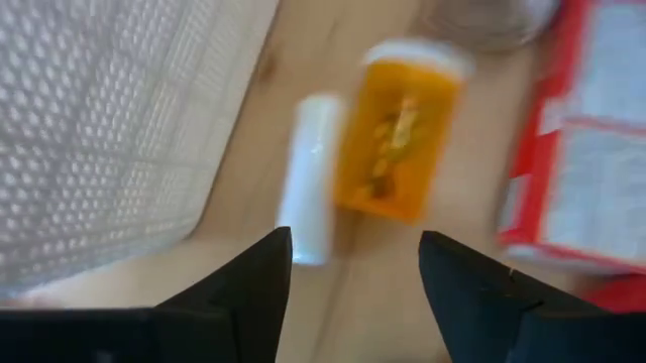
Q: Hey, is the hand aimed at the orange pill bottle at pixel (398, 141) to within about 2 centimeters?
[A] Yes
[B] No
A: B
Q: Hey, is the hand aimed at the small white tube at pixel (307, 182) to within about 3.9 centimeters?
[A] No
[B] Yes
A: B
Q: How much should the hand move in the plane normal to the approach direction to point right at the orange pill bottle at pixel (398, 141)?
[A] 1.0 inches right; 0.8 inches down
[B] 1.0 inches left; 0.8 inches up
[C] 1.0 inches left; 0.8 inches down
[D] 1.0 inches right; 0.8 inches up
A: D
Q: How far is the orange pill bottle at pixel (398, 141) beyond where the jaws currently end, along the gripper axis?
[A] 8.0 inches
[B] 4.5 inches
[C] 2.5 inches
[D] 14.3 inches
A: C
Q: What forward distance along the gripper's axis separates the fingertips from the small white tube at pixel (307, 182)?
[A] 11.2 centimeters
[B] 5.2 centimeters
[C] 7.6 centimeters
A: B
